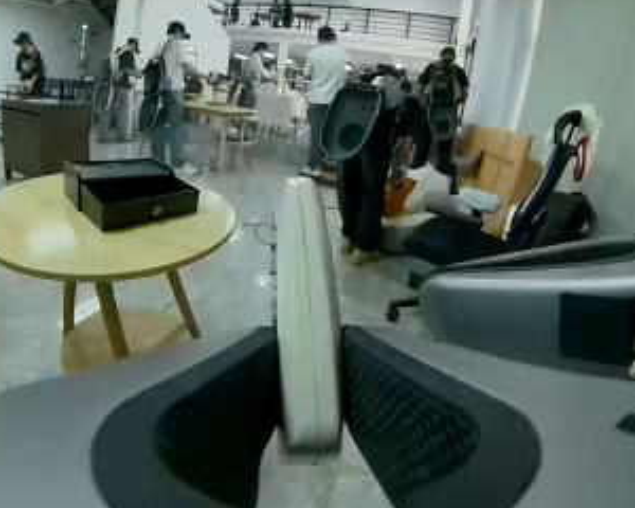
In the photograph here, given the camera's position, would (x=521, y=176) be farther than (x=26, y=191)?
Yes

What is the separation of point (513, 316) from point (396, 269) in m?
2.118

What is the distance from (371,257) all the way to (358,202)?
0.387m

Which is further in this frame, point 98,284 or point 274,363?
point 98,284

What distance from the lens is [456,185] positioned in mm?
2846

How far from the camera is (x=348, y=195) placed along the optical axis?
206.1cm

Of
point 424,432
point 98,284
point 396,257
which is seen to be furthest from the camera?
point 396,257

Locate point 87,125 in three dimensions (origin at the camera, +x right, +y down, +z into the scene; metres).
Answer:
(-1.998, -1.013, 2.234)

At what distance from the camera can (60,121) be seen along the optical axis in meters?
1.973

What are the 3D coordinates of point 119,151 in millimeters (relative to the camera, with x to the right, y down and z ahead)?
(-2604, -1240, 3612)

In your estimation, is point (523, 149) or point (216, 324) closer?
point (216, 324)

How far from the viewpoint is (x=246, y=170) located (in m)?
3.744

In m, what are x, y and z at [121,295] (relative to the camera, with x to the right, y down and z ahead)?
(-0.970, 0.242, 1.484)

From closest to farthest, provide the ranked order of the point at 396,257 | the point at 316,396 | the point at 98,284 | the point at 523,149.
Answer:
the point at 316,396
the point at 98,284
the point at 523,149
the point at 396,257

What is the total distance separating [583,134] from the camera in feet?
3.485

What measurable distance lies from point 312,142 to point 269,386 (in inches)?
148.79

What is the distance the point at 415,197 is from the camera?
238.8 cm

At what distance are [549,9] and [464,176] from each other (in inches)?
67.44

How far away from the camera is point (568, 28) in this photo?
159.3 cm

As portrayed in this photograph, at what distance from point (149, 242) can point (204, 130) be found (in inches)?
189.63

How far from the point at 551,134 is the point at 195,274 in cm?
193.9

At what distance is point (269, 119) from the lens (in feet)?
15.405

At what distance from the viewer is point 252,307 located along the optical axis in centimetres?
164.6
